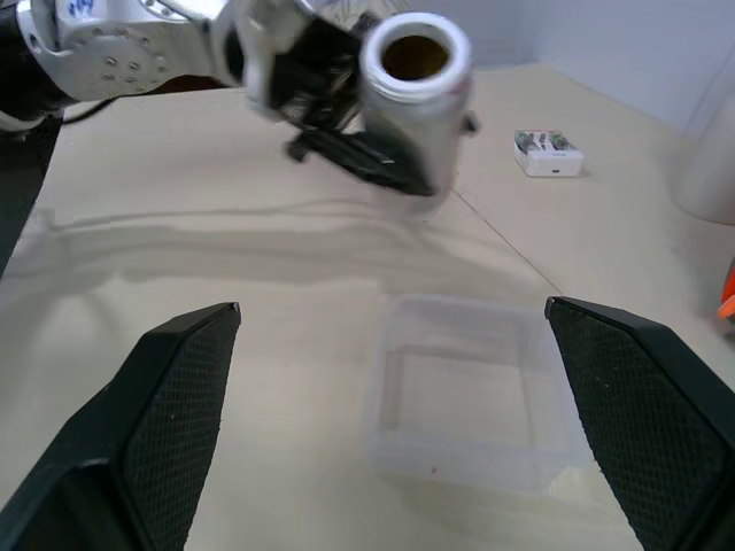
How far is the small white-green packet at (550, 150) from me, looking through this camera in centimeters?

About 54.2 centimetres

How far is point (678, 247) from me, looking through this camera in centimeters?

About 43.8 centimetres

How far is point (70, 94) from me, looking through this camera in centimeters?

About 27.4 centimetres

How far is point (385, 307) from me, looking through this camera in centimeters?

About 36.2 centimetres

